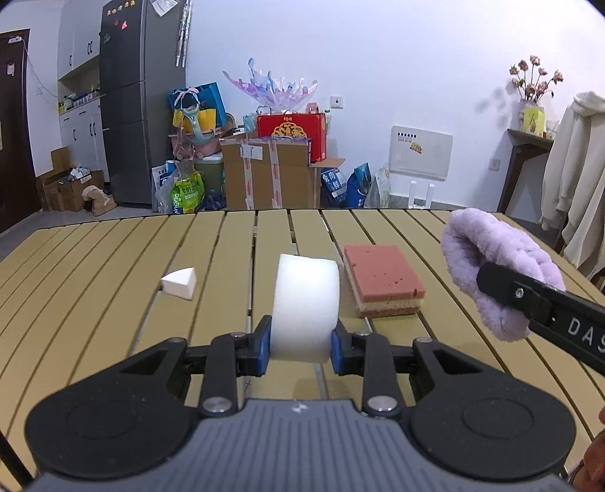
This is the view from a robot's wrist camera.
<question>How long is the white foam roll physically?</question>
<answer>5.0 centimetres</answer>
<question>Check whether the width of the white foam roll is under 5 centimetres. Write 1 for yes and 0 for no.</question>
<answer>1</answer>
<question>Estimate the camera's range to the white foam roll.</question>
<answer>12.9 centimetres</answer>
